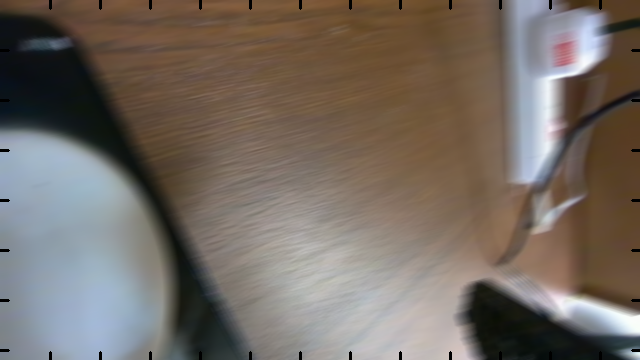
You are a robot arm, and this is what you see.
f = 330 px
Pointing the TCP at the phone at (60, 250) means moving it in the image up.
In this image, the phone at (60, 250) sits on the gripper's left.
